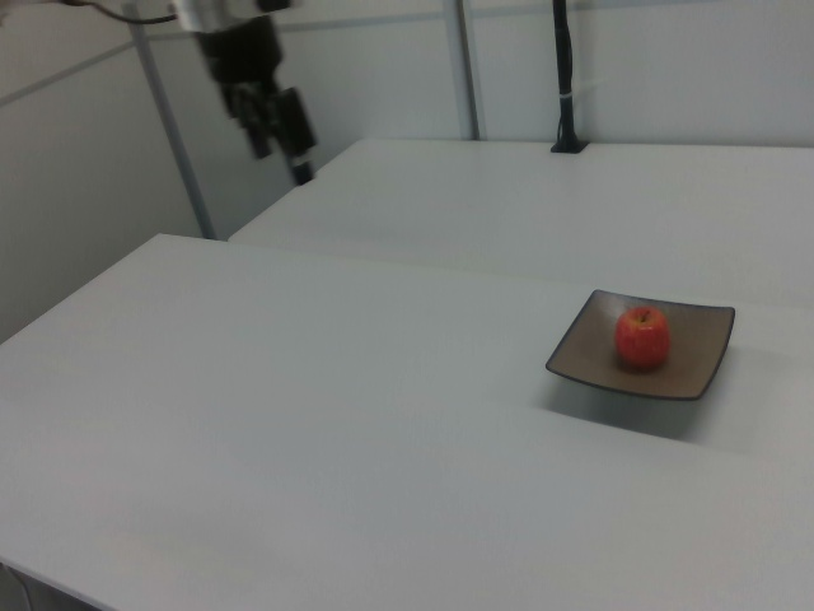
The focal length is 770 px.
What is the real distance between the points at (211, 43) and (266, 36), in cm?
5.1
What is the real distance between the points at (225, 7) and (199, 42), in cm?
5.4
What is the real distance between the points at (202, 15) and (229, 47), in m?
0.036
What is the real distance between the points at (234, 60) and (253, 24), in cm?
3.7
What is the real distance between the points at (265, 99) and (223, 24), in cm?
7.9
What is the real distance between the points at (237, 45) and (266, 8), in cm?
4.7
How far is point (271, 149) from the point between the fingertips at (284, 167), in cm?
4.4
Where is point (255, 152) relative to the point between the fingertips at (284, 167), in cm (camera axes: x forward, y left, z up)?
2.0, 3.5, 2.0
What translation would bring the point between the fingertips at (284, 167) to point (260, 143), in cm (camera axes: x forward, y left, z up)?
1.9, 3.0, 3.0
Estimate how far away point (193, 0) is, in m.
0.673
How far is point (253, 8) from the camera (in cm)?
68.0
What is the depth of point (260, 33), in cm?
71.2
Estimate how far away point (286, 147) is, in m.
0.758
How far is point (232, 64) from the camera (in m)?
0.716
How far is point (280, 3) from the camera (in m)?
0.676
